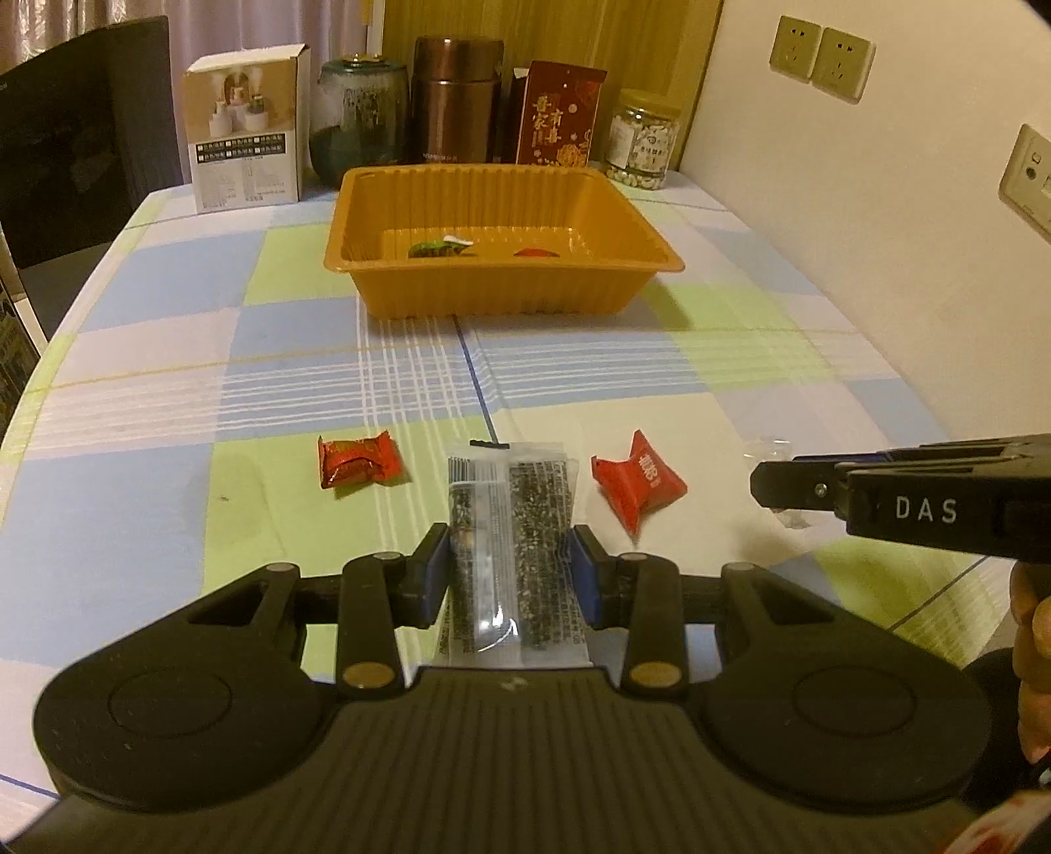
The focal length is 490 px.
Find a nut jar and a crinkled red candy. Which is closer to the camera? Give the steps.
Nut jar: at (641, 148), depth ≈ 60.7 cm
Crinkled red candy: at (358, 458), depth ≈ 26.0 cm
Comparison: 26.0 < 60.7
Closer to the camera: crinkled red candy
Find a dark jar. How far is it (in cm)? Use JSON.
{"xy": [358, 129], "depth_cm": 48.0}
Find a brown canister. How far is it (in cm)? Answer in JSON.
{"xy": [457, 99], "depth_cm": 49.7}
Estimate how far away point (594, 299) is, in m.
0.389
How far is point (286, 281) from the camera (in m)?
0.391
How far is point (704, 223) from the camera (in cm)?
60.2
